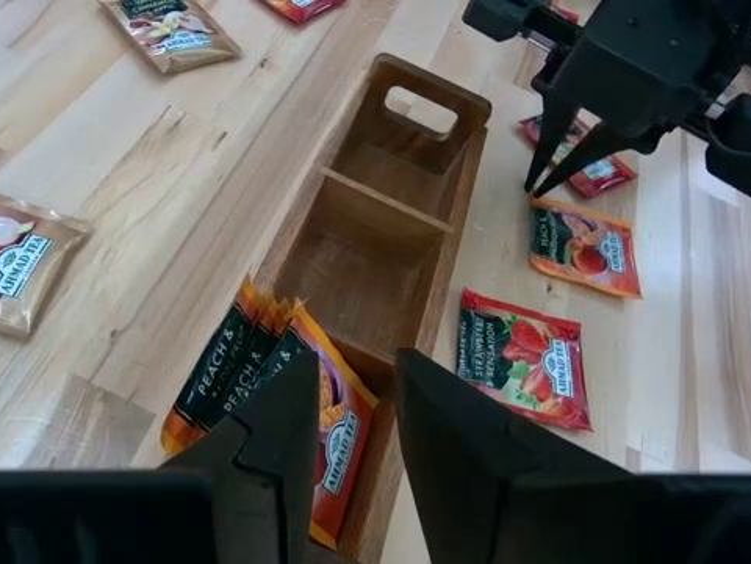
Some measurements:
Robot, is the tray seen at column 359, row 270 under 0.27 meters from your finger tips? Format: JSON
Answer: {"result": true}
